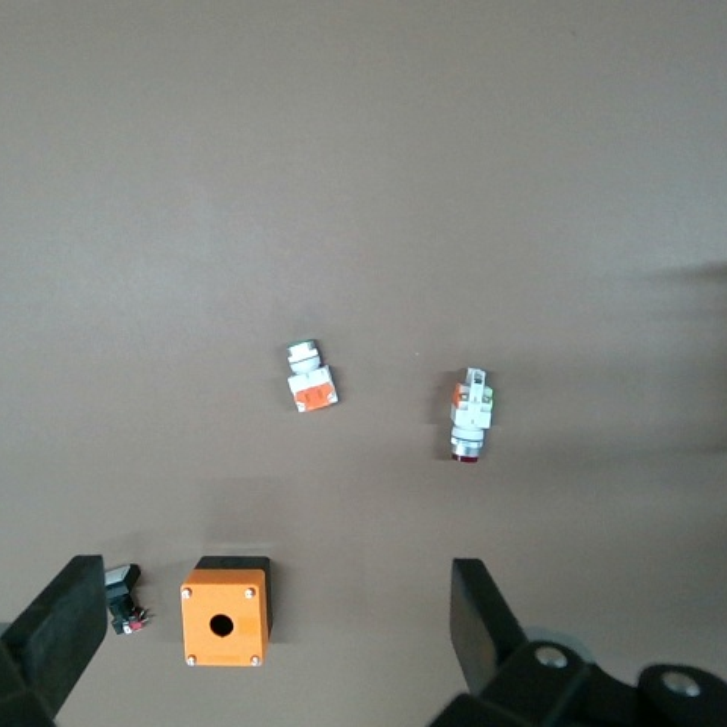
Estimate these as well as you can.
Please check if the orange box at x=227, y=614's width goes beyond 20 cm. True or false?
False

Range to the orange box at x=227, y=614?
52.4 cm

